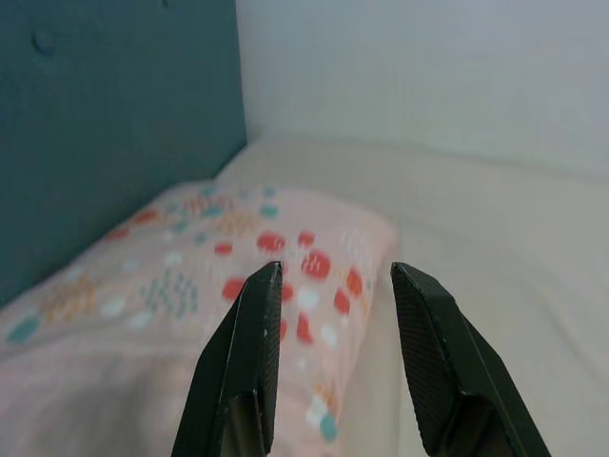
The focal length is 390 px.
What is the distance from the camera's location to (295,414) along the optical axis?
0.303 m

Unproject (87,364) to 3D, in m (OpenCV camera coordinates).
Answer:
(-0.172, 0.109, 0.307)

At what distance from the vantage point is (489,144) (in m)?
0.815

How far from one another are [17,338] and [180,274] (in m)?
0.139

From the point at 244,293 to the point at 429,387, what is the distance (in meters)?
0.045

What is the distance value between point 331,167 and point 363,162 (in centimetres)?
6.7

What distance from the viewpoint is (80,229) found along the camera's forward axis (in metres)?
0.448

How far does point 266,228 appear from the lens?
1.487 feet

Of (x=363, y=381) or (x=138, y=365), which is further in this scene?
(x=363, y=381)

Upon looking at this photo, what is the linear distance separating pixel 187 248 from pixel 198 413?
36.7 cm

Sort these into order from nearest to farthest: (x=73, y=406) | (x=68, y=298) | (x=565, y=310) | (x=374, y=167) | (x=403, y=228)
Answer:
(x=73, y=406), (x=68, y=298), (x=565, y=310), (x=403, y=228), (x=374, y=167)

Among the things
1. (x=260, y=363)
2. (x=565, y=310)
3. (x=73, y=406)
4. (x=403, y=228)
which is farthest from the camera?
(x=403, y=228)

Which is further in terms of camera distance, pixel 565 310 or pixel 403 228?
pixel 403 228

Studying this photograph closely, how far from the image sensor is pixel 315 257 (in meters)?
0.429

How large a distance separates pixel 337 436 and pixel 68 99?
41.1cm

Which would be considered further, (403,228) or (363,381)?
(403,228)

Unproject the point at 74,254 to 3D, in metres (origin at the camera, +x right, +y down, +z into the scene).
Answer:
(-0.265, 0.033, 0.445)

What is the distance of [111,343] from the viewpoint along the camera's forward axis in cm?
32.1

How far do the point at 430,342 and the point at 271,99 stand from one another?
82.3cm

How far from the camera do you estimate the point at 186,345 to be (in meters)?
0.323

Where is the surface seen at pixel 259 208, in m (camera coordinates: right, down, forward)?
(-0.058, -0.022, 0.491)

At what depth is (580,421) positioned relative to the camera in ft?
1.290

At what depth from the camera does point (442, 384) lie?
0.074m
